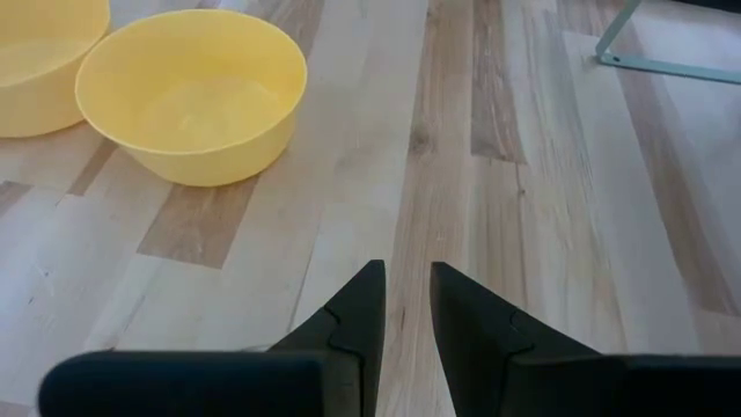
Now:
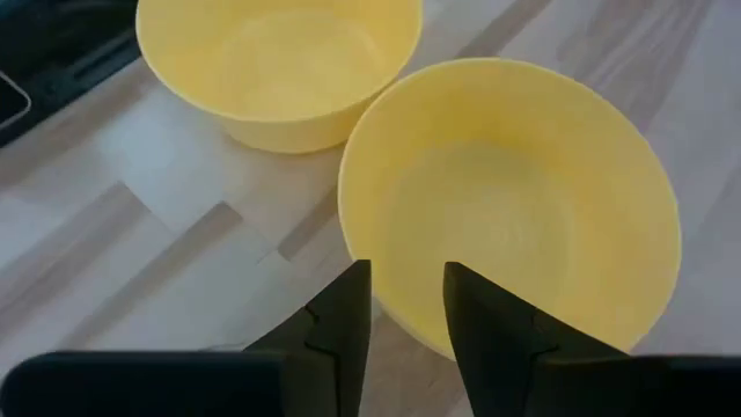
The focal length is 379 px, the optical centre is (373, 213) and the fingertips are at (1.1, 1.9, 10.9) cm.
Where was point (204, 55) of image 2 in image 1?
out of view
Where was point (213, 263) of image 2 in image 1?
[14, 221]
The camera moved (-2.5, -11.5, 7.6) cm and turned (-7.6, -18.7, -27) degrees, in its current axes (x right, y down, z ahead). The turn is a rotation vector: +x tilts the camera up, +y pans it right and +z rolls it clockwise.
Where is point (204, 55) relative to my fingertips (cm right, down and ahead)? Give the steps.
Match in image 1: out of view, so can't triangulate
Depth by eye ≈ 17.5 cm
Right of the camera = (x − centre x) × depth / focal length = (204 − 373) × 17.5 / 379 = -7.8 cm
Down from the camera = (y − centre y) × depth / focal length = (55 − 213) × 17.5 / 379 = -7.3 cm
From the fingertips = (right, down, depth) − fingertips = (-7.8, -7.3, 17.5) − (1.1, 1.9, 10.9) = (-8.9, -9.2, 6.6) cm
Would closing now pinch that exact spot? no
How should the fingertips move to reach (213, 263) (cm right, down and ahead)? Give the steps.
Match in image 1: (14, 221)
Lens distortion: small
With the camera's turn undone = (14, 221) rotated by (7.6, 18.7, 27) degrees = (226, 65)
Parallax in y = 65 − 263 = -198 px
Pixels from centre = 65 − 213 = -148 px
Depth = (focal length × move down − pixels from centre × move ahead) / parallax = (379 × (-11.5) − (-148) × 7.6) / (-198) = (-4358.5 − (-1124.8)) / (-198) = -3233.7 / (-198) = 16.3 cm
Right of the camera = (x − centre x) × depth / focal length = (213 − 373) × 16.3 / 379 = -6.9 cm
Down from the camera = (y − centre y) × depth / focal length = (263 − 213) × 16.3 / 379 = 2.2 cm
From the fingertips = (right, down, depth) − fingertips = (-6.9, 2.2, 16.3) − (1.1, 1.9, 10.9) = (-8.0, 0.3, 5.4) cm
Would closing now pinch that exact spot? no
